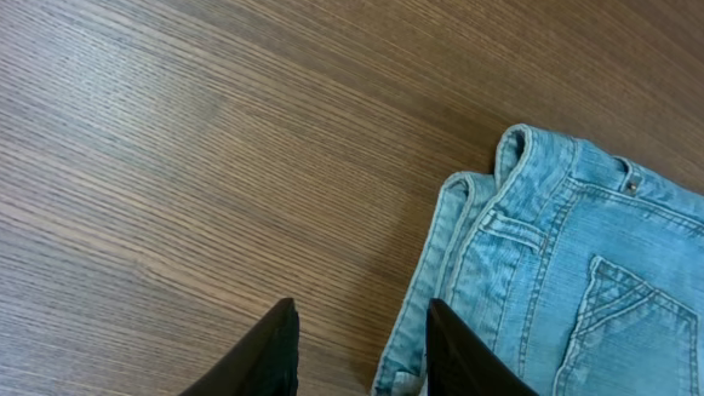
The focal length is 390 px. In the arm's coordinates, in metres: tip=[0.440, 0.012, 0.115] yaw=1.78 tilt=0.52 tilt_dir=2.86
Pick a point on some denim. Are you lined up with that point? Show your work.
Denim: at (587, 262)
Where the gripper would land: (303, 238)
Gap right in the image ≈ 0.174 m
Gap up in the image ≈ -0.017 m
Image right, in the arm's axes = (cos(yaw), sin(yaw)) = (cos(1.78), sin(1.78)) = (-0.208, 0.978)
Image up, in the arm's axes = (-sin(yaw), cos(yaw)) = (-0.978, -0.208)
Move = gap right * image right + gap up * image up = 0.174 * (-0.208, 0.978) + (-0.017) * (-0.978, -0.208) = (-0.020, 0.174) m
Target = tip + move = (0.440, 0.012) + (-0.020, 0.174) = (0.420, 0.186) m
Distance to move = sqrt((-0.020)^2 + 0.174^2) = 0.175 m
Lined up (within 0.02 m)? 0.175 >= 0.02, so no
